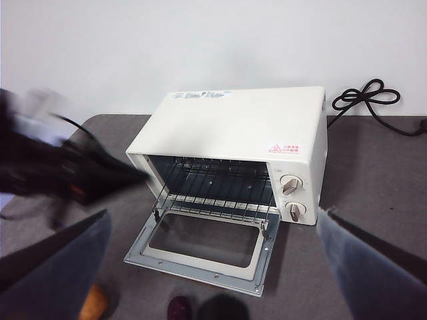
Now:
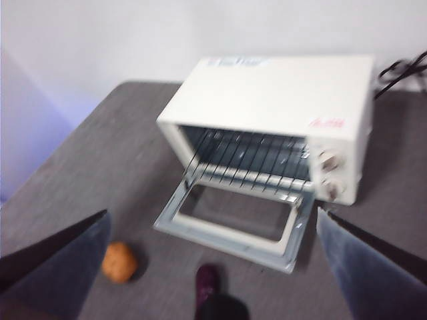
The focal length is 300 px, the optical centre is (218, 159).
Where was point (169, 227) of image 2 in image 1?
[141, 259]
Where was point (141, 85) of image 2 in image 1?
[110, 119]
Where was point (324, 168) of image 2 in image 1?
[285, 190]
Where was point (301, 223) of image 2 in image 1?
[268, 247]
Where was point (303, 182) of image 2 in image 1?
[269, 205]
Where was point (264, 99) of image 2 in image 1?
[226, 128]
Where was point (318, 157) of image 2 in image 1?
[279, 180]
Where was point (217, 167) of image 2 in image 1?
[186, 196]
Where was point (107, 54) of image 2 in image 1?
[75, 90]
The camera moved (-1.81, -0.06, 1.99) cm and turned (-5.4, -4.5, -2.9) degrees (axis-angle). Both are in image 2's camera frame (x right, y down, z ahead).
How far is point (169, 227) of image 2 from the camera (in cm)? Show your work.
Same point in image 1: (141, 259)
Lens distortion: small
With the camera's turn undone = (141, 259) rotated by (5.4, 4.5, 2.9) degrees = (163, 224)
Disparity in x = 163 - 169 = -6 px, too small to triangulate
Depth ≈ 60.6 cm
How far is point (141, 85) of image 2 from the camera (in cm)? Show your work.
Same point in image 1: (110, 119)
Lens distortion: small
With the camera's turn undone = (110, 119) rotated by (5.4, 4.5, 2.9) degrees = (137, 86)
Disparity in x = 137 - 141 = -4 px, too small to triangulate
Depth ≈ 109.7 cm
